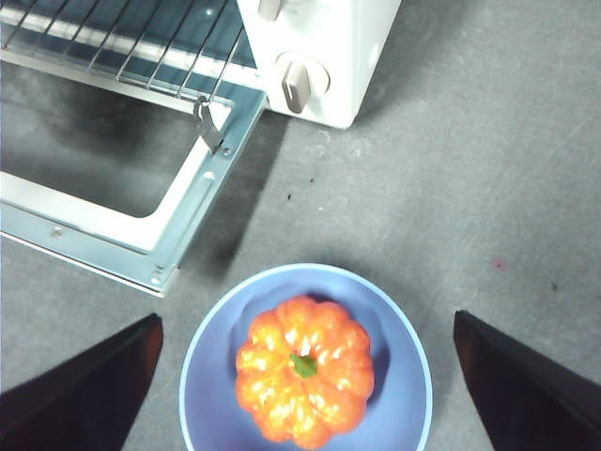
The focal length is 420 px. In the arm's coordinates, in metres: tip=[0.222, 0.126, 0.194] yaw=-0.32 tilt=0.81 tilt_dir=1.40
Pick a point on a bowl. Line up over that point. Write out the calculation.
Bowl: at (394, 329)
Spot straight below the gripper: (340, 366)
Error right in the picture ~ 0.031 m
Error up in the picture ~ 0.022 m
Picture right, in the arm's axes = (cos(yaw), sin(yaw)) = (cos(-0.32), sin(-0.32)) = (0.949, -0.315)
Picture up, in the arm's axes = (-sin(yaw), cos(yaw)) = (0.315, 0.949)
Move = error right * picture right + error up * picture up = 0.031 * (0.949, -0.315) + 0.022 * (0.315, 0.949) = (0.036, 0.011) m
New position = tip + move = (0.222, 0.126) + (0.036, 0.011) = (0.258, 0.137) m
Length of the move = sqrt(0.036**2 + 0.011**2) = 0.038 m
Lined up to begin with (within 0.02 m)? 0.038 >= 0.02, so no
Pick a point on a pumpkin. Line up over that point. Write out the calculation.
Pumpkin: at (302, 381)
Spot straight below the gripper: (340, 366)
Error right in the picture ~ -0.020 m
Error up in the picture ~ -0.007 m
Picture right, in the arm's axes = (cos(yaw), sin(yaw)) = (cos(-0.32), sin(-0.32)) = (0.949, -0.315)
Picture up, in the arm's axes = (-sin(yaw), cos(yaw)) = (0.315, 0.949)
Move = error right * picture right + error up * picture up = -0.020 * (0.949, -0.315) + (-0.007) * (0.315, 0.949) = (-0.021, 0.000) m
New position = tip + move = (0.222, 0.126) + (-0.021, 0.000) = (0.201, 0.126) m
Length of the move = sqrt((-0.021)**2 + 0.000**2) = 0.021 m
Lined up to begin with (within 0.02 m)? 0.021 >= 0.02, so no
